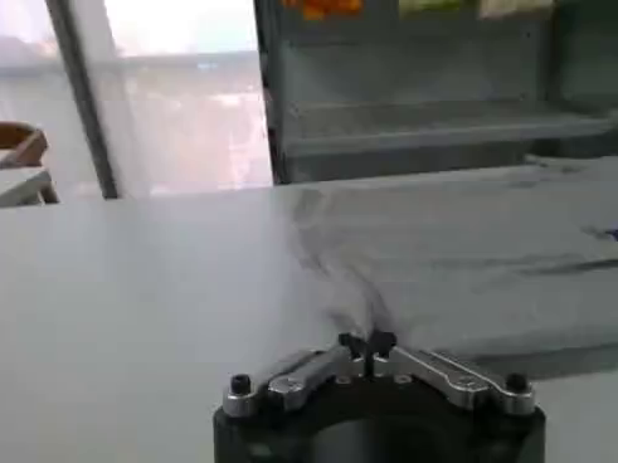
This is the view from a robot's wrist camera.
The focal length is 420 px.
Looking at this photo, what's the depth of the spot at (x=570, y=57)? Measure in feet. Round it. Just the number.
4
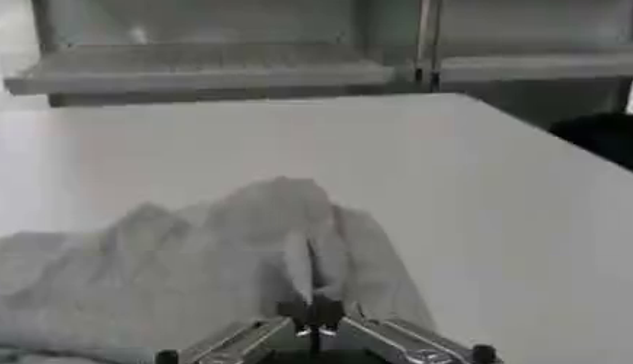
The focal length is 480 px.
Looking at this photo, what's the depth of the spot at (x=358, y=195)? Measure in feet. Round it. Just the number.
1
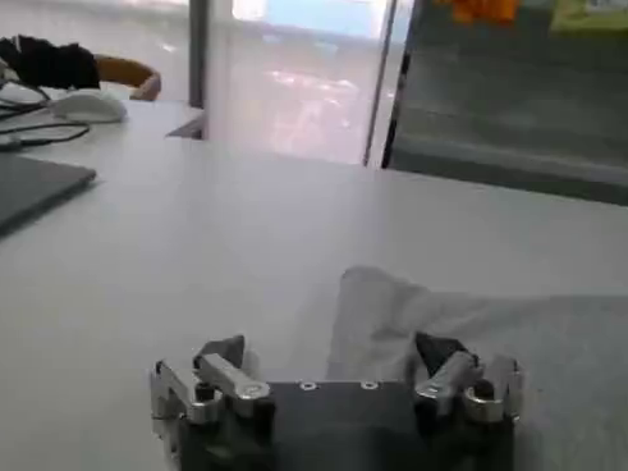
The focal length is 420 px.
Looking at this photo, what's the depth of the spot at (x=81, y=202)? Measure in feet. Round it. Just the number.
1
